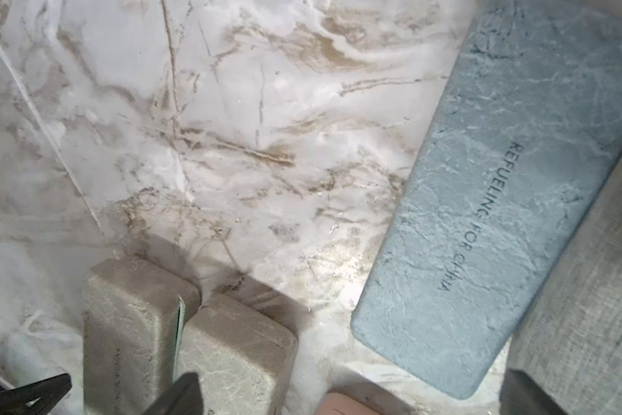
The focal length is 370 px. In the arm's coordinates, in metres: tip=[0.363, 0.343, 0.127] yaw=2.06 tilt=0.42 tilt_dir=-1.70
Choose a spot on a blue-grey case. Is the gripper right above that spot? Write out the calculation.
Blue-grey case: pixel (519, 185)
Where the gripper would land: (413, 268)
Error right in the image: about 0.039 m
Error up in the image: about 0.038 m
Image right, in the arm's axes = (cos(yaw), sin(yaw)) = (cos(2.06), sin(2.06)) = (-0.470, 0.883)
Image up, in the arm's axes = (-sin(yaw), cos(yaw)) = (-0.883, -0.470)
Move = error right * image right + error up * image up = 0.039 * (-0.470, 0.883) + 0.038 * (-0.883, -0.470) = (-0.052, 0.017) m
Goal = tip + move = (0.363, 0.343) + (-0.052, 0.017) = (0.311, 0.360) m
Distance to move = sqrt((-0.052)^2 + 0.017^2) = 0.055 m
Lined up (within 0.02 m)? 0.055 >= 0.02, so no
